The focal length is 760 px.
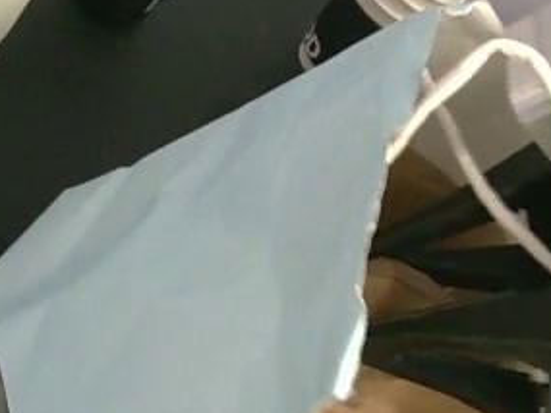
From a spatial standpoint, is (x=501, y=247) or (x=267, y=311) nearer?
(x=267, y=311)

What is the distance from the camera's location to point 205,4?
25.68 inches

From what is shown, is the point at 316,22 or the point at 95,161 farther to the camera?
the point at 316,22

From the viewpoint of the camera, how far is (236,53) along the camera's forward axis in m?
0.642

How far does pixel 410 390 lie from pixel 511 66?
12.5cm

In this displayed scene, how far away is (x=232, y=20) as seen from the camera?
0.662 meters

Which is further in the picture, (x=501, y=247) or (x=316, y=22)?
(x=316, y=22)

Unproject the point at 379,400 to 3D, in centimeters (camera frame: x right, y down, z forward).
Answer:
(3.6, 6.7, 26.9)

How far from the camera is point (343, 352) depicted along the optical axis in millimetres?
186

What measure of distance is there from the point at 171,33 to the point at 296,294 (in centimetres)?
43.5

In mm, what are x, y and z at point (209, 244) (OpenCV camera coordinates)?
(-23, 13, 274)

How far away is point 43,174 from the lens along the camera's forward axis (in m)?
0.481

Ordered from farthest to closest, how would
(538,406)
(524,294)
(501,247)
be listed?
1. (501,247)
2. (538,406)
3. (524,294)

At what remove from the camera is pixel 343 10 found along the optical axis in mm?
631

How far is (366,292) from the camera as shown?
0.258 m

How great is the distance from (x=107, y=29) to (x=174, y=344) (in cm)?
38.7

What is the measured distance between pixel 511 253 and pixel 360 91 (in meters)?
0.079

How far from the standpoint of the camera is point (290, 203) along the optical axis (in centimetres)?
25.5

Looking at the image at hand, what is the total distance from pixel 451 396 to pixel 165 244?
0.119m

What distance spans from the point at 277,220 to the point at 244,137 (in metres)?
0.069

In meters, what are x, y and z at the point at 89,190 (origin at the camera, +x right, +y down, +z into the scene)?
(-0.098, -0.009, 0.400)

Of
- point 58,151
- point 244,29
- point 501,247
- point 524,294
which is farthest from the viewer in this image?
point 244,29

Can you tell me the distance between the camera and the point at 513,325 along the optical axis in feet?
0.711
